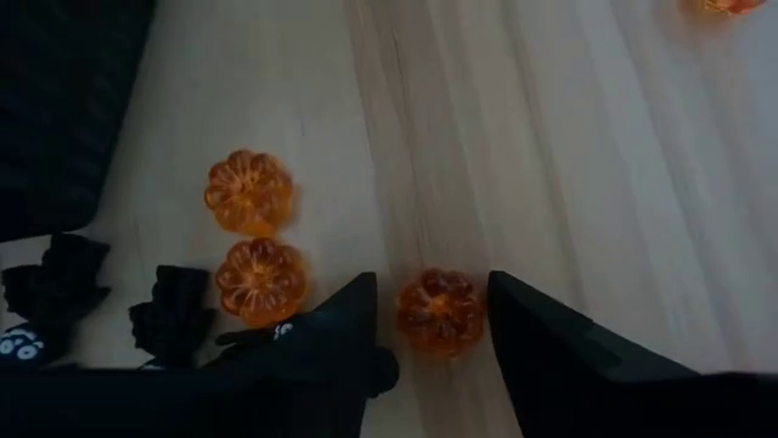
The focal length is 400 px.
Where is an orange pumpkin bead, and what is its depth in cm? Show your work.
Location: (249, 190)
Edge pixels: (208, 183), (292, 202)
Apparent size = √((292 - 208)² + (202 - 183)²) = 86 px
True size ≈ 2.3 cm
Depth = focal length · true size / apparent size = 400 · 2.3 / 86 = 10.7 cm
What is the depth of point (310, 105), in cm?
11.6
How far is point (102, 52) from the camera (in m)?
0.099
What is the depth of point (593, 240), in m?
0.114
